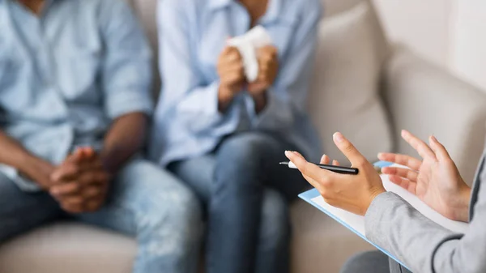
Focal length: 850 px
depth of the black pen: 1.37 m
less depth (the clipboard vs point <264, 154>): the clipboard
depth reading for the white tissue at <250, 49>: 1.99 m
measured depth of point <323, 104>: 2.28 m
